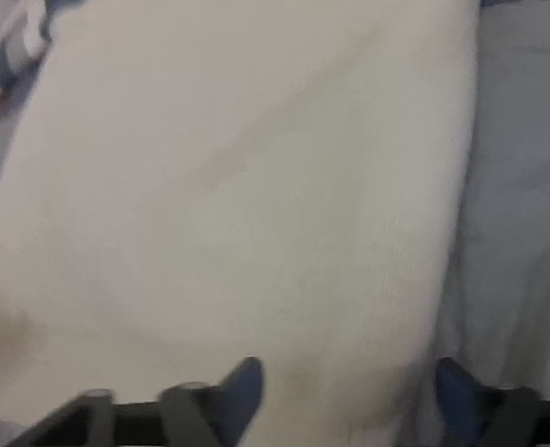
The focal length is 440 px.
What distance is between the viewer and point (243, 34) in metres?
0.275

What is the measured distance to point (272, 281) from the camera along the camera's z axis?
0.192m

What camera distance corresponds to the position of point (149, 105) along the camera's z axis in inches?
11.83

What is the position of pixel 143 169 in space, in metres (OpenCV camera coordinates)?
(-0.087, -0.036, 0.280)

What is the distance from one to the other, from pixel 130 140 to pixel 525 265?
260mm

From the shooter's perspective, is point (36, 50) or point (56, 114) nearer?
point (56, 114)

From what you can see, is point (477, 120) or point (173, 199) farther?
point (173, 199)

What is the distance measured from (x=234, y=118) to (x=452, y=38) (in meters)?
0.128

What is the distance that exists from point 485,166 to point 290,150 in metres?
0.101

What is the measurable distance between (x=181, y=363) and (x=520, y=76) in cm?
23.7

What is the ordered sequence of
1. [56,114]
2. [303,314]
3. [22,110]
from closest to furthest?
[303,314], [56,114], [22,110]

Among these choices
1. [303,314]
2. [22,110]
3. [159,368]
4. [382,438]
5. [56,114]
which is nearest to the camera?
[382,438]

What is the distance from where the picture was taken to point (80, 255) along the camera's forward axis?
0.288m

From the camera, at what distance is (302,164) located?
0.220m

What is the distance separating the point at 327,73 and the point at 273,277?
0.377ft

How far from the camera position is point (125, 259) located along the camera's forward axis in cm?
26.5

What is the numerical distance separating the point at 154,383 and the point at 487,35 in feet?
0.894

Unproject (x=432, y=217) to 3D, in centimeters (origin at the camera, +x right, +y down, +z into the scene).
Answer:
(6.0, -0.3, 16.1)

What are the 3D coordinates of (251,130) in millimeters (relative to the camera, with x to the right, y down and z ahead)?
(-14, -52, 243)

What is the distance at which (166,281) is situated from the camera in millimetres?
243

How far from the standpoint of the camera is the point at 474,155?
0.207 meters

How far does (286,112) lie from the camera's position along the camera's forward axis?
235mm

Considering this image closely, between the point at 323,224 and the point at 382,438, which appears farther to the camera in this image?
the point at 323,224
